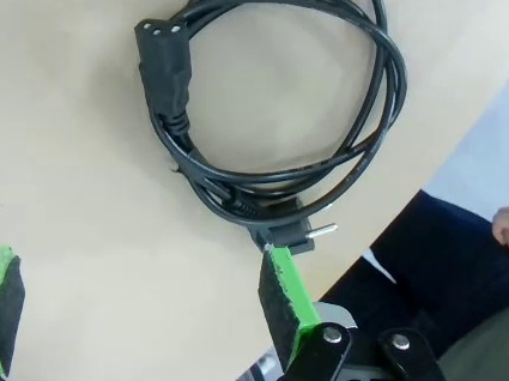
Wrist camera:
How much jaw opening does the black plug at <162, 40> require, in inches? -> 0.9 in
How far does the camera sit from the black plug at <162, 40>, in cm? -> 17.7 cm
